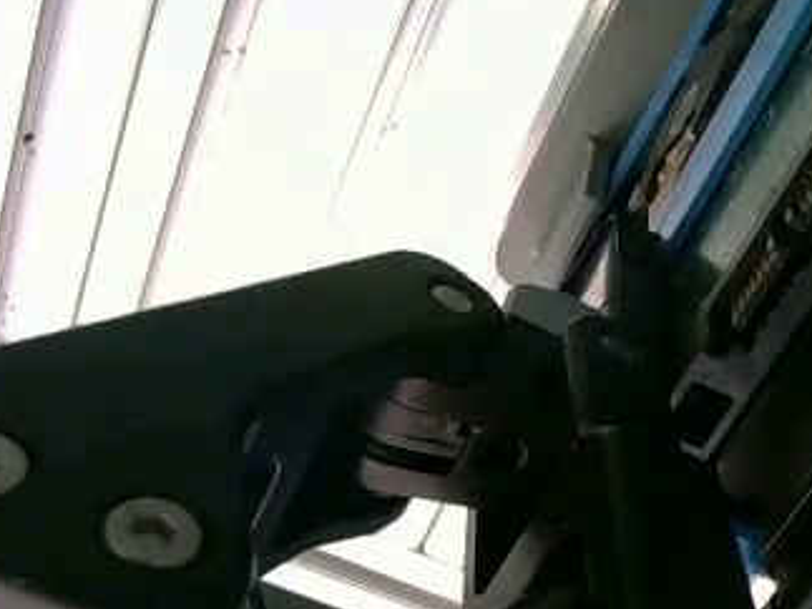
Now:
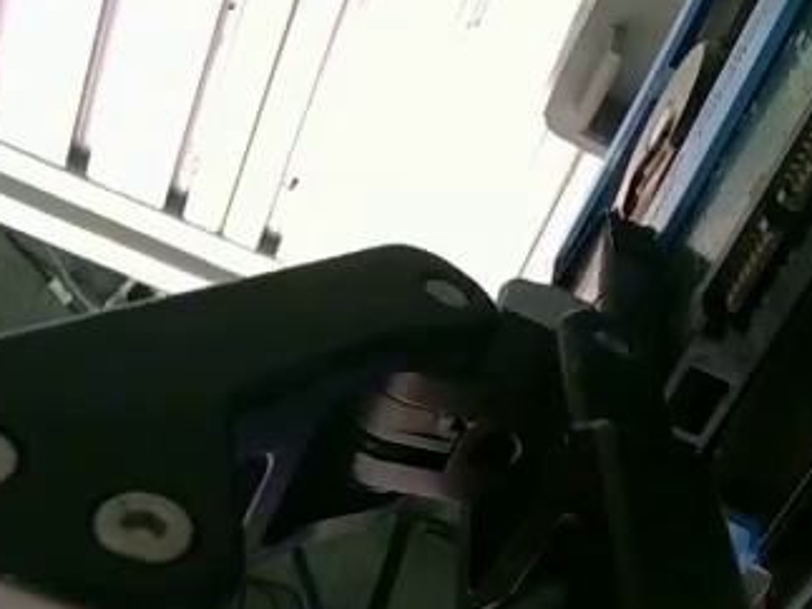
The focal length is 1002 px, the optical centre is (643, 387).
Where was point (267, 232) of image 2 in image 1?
hidden
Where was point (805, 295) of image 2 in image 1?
moved
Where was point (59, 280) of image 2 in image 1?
hidden
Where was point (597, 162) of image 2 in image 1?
hidden
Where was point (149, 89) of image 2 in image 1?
out of view
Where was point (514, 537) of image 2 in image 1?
on the gripper
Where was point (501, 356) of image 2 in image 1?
on the gripper
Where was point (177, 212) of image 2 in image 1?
out of view
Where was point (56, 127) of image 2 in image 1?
out of view
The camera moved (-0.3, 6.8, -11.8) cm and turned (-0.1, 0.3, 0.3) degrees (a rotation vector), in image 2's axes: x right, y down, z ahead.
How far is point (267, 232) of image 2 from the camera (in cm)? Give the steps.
In image 1: hidden, so can't triangulate
Depth ≈ 42.1 cm
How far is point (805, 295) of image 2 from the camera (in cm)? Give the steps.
In image 1: it moved, so can't triangulate
Depth ≈ 11.5 cm
